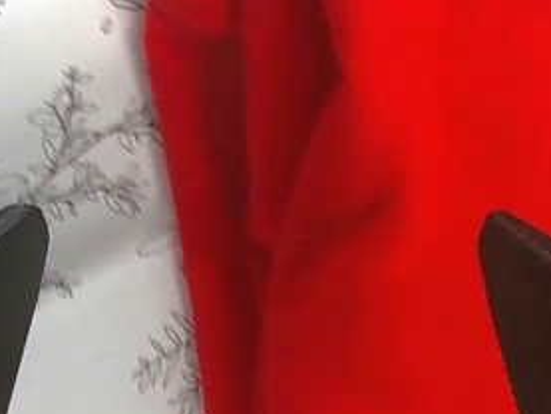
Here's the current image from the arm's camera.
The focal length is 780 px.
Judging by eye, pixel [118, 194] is 17.0 cm from the camera.
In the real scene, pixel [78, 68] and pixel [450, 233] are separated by 9.4 cm, point to point.
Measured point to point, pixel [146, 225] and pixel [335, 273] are 4.3 cm apart.
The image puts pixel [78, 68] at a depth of 15.7 cm.
